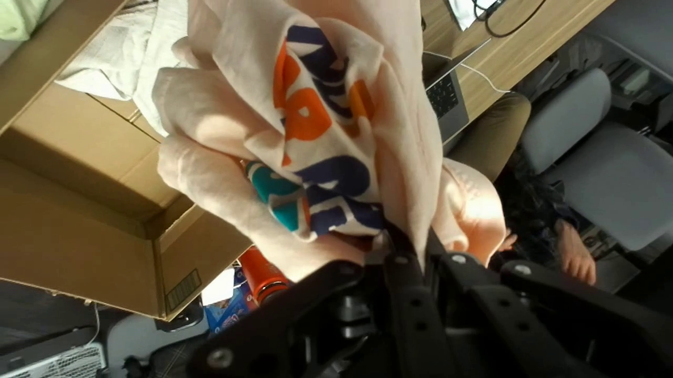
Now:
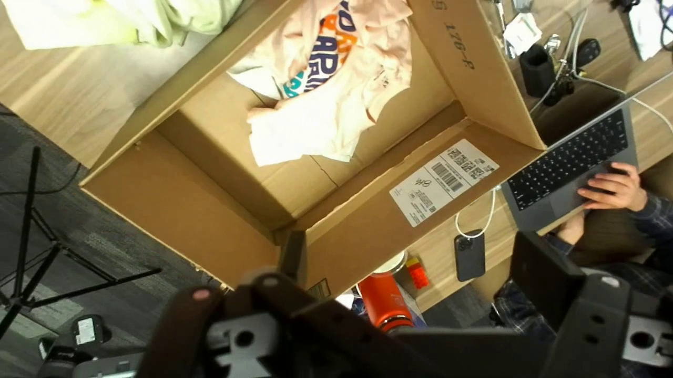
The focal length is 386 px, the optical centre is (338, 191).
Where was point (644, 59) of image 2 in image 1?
[463, 29]
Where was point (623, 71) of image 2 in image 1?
[448, 40]
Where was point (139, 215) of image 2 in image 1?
out of view
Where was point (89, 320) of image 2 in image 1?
out of view
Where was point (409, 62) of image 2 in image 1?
[251, 51]
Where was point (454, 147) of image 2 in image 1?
hidden
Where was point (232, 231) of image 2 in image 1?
[92, 240]
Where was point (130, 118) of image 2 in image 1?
out of view
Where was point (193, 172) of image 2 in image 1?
[36, 185]
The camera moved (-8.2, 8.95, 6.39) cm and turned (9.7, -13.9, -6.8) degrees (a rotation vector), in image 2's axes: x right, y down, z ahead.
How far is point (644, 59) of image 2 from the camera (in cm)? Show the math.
Match in image 1: (463, 29)
Lens distortion: small
Without the rotation = (463, 29) rotated by (-9.7, 13.9, 6.8) degrees = (584, 109)
Shift in x = 584 - 644 = -60 px
Pixels from centre = 584 - 338 = 246 px
Depth = (focal length * move right - pixels from centre * move ahead) / shift = (386 * (-8.2) - 246 * 6.39) / (-60) = (-3165.2 - 1571.94) / (-60) = -4737.14 / (-60) = 79.0 cm
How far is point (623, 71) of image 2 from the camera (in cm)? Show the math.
Match in image 1: (448, 40)
Lens distortion: small
Without the rotation = (448, 40) rotated by (-9.7, 13.9, 6.8) degrees = (565, 120)
Shift in x = 565 - 623 = -58 px
Pixels from centre = 565 - 338 = 227 px
Depth = (focal length * move right - pixels from centre * move ahead) / shift = (386 * (-8.2) - 227 * 6.39) / (-58) = (-3165.2 - 1450.53) / (-58) = -4615.73 / (-58) = 79.6 cm
